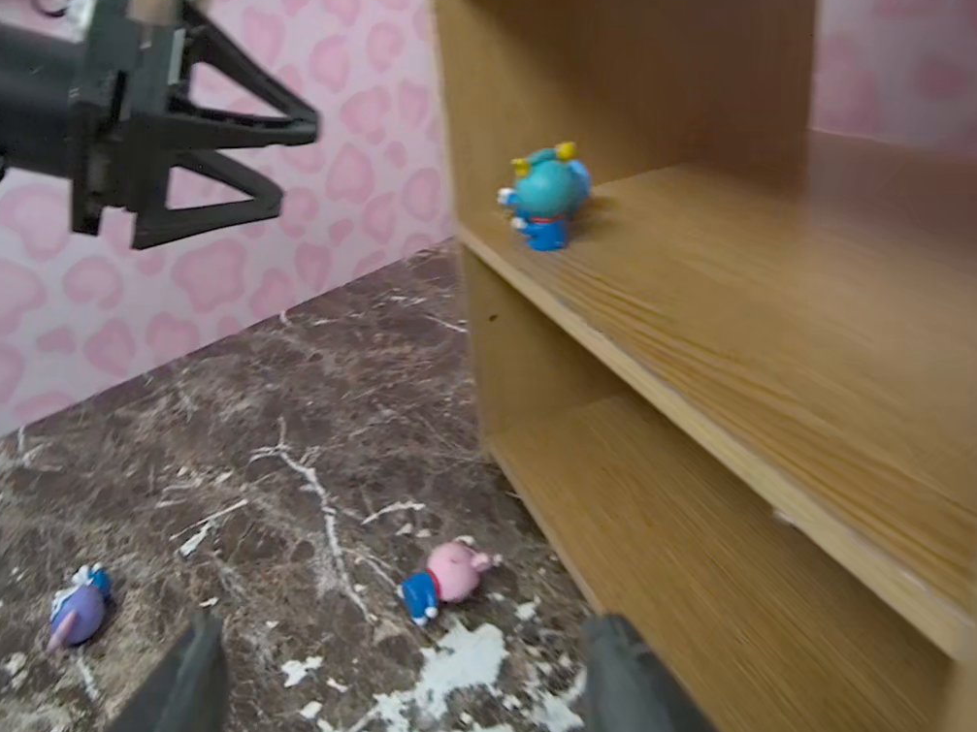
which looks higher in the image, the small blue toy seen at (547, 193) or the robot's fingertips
the small blue toy seen at (547, 193)
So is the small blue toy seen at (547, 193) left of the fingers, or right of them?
right
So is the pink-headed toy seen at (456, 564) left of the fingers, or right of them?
right
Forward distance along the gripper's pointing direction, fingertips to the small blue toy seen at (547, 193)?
26 cm
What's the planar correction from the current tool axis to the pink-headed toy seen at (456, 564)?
3 cm right / 20 cm down
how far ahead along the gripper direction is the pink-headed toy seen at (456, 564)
19 cm
